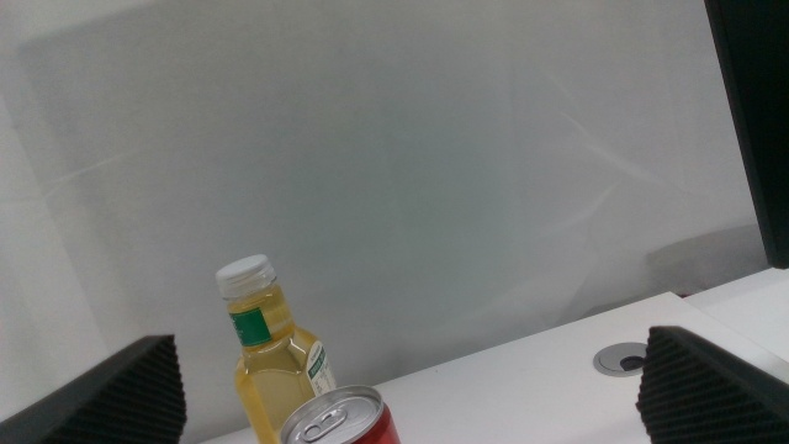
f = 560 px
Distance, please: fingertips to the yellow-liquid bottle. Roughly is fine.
31 centimetres
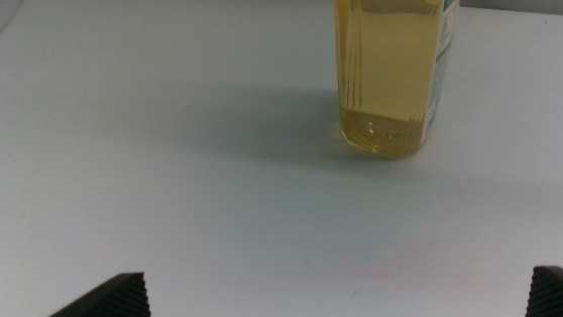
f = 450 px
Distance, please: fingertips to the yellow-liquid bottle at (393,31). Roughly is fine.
15 centimetres
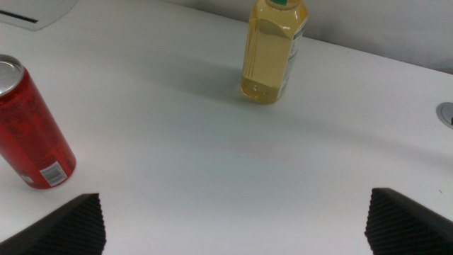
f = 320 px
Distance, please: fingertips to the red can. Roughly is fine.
25 centimetres
